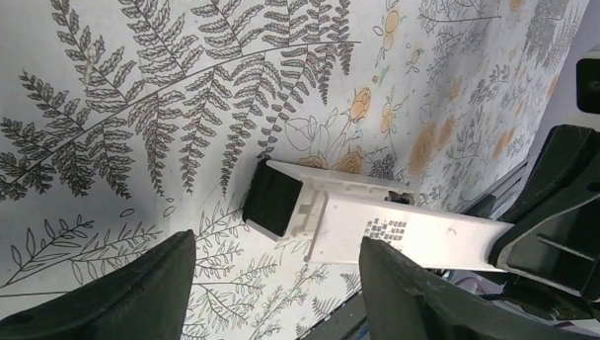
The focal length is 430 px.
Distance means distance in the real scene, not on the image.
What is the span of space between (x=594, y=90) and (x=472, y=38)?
88 millimetres

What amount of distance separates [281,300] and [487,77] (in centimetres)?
28.3

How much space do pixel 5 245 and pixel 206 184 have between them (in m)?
0.068

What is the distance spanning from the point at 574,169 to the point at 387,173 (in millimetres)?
114

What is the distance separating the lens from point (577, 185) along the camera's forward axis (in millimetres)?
252

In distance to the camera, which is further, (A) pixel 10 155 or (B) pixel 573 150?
(B) pixel 573 150

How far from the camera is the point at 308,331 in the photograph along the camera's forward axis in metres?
0.285

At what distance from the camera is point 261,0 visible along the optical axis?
0.490ft

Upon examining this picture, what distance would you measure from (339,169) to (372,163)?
0.121 ft

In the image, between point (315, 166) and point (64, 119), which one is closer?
point (64, 119)

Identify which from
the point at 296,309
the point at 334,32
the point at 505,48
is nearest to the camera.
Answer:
the point at 334,32

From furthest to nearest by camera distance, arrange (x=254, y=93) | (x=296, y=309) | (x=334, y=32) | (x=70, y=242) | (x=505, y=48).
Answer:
(x=505, y=48)
(x=296, y=309)
(x=334, y=32)
(x=254, y=93)
(x=70, y=242)

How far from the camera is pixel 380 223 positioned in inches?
7.12

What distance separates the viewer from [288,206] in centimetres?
16.9

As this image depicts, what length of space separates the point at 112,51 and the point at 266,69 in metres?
0.063

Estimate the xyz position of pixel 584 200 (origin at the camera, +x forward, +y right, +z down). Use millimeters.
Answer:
(245, 162, 17)

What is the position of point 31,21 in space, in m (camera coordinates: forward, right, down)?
(0.097, -0.062, -0.034)

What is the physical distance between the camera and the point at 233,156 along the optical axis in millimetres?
166

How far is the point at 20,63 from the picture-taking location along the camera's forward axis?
98 mm

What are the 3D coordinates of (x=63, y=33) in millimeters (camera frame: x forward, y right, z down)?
(103, -58, -33)

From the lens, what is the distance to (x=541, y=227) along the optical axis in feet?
0.800

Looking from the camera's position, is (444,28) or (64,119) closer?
(64,119)

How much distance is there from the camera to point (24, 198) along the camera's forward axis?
108mm
